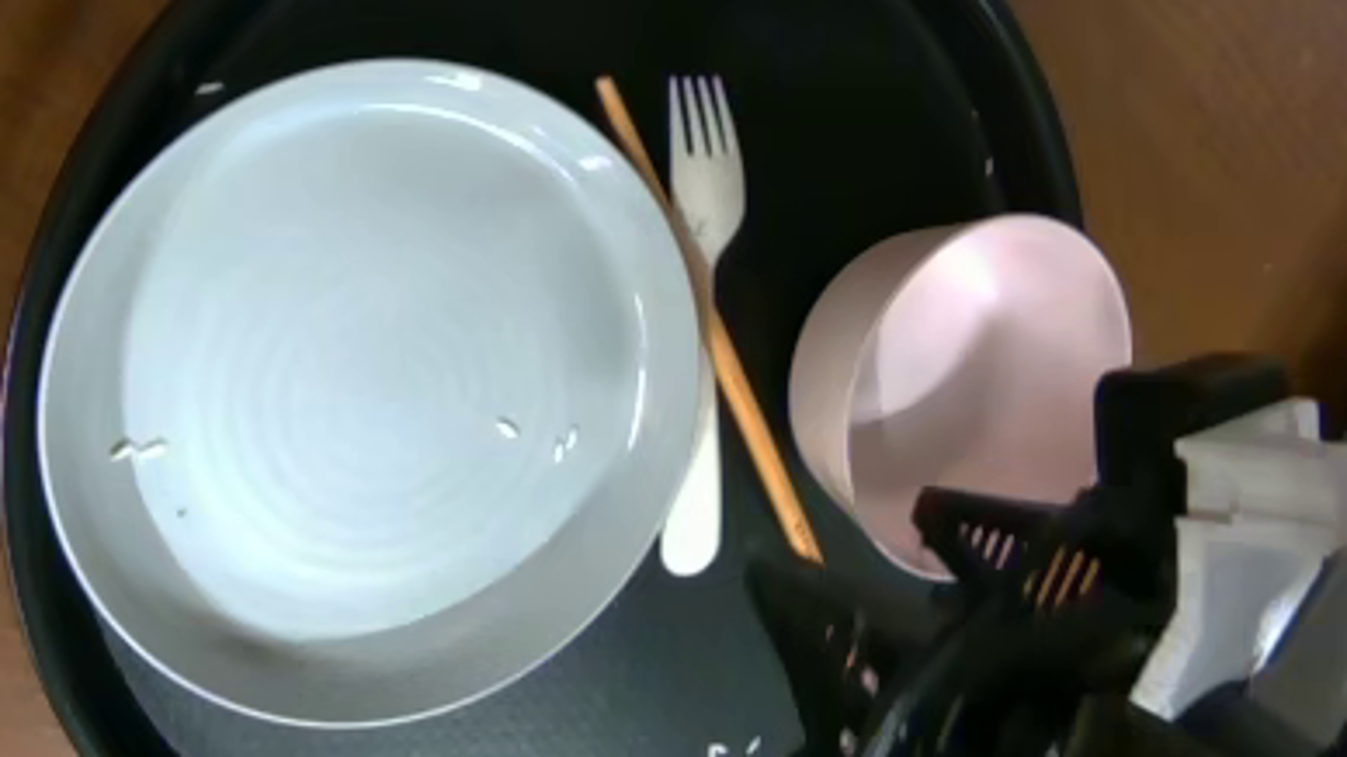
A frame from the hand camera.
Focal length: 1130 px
| camera-to-plate at (369, 366) distance | 0.322 m |
| the plate at (369, 366) measured width | 0.187 m |
